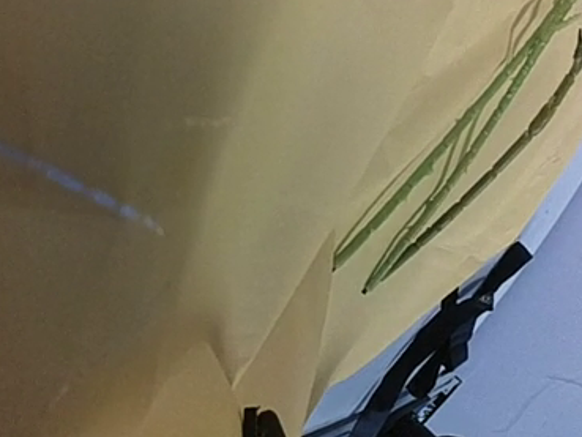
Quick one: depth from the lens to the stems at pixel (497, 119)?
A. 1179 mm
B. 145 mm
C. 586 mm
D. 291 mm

D. 291 mm

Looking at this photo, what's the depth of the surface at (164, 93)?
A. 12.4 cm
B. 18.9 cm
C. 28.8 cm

A. 12.4 cm

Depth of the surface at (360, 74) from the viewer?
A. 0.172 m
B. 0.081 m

A. 0.172 m

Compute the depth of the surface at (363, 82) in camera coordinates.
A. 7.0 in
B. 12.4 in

A. 7.0 in

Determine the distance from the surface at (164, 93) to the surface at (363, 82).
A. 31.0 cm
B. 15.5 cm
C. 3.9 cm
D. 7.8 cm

D. 7.8 cm

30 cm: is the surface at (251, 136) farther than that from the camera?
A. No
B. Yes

A. No

